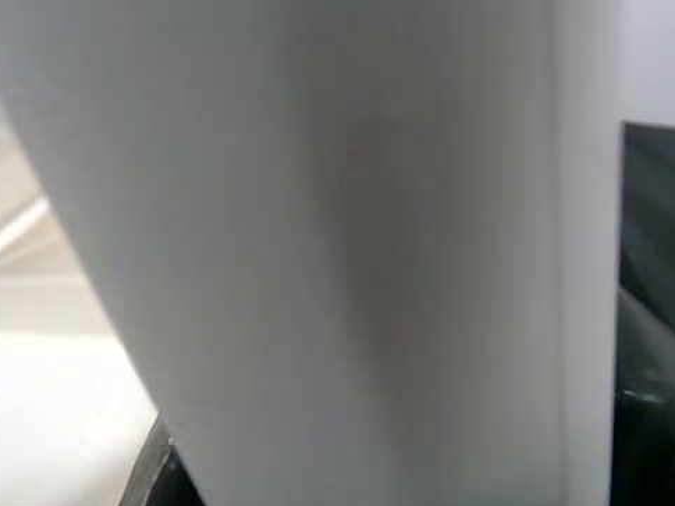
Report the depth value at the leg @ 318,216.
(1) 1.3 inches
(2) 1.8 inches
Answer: 2
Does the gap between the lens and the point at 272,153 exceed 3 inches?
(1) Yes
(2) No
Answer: 2
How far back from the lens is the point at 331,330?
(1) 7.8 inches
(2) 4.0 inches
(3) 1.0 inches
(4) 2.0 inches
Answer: 4
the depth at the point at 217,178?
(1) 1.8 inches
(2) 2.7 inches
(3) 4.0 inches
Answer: 1
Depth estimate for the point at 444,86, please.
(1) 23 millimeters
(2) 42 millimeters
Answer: 2
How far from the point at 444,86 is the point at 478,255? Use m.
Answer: 0.015 meters
